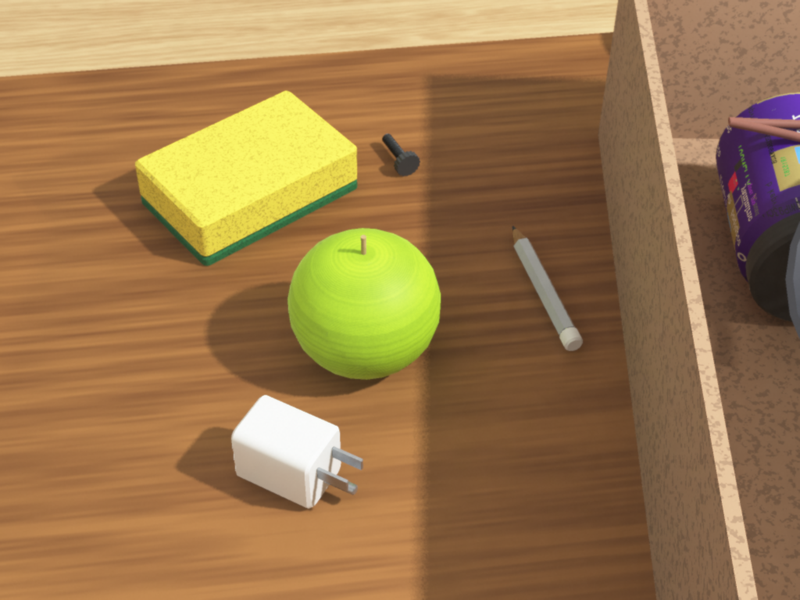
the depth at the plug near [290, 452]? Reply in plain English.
Close to 22.2 in.
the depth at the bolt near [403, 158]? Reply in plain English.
Close to 28.5 in.
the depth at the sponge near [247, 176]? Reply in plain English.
Close to 27.1 in.
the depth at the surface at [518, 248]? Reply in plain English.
Close to 27.1 in.
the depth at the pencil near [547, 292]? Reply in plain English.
Close to 26.1 in.
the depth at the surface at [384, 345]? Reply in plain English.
Close to 23.4 in.
